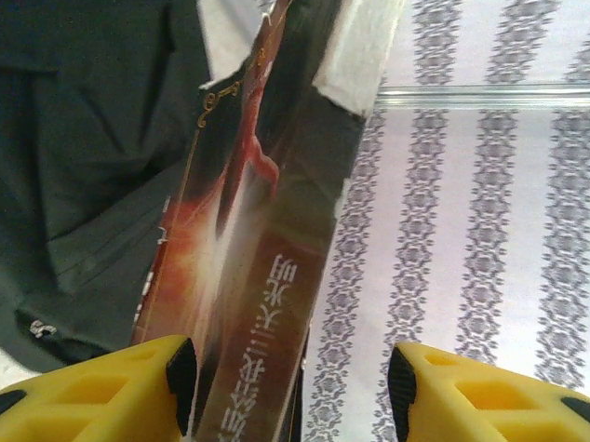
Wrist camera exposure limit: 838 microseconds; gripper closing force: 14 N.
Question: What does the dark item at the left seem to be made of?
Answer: Dark fabric

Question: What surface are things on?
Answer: They are on a pale surface with rows of grey decorative patterning.

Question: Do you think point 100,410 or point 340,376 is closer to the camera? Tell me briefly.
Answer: Point 100,410, it seems.

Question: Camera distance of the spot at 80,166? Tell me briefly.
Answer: Depth: 27 cm.

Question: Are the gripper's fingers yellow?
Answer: Yes, yellow with black parts.

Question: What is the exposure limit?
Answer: 838 microseconds

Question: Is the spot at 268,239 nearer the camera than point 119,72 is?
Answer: yes

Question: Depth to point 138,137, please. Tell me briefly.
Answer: Point 138,137 sits about 31 cm away.

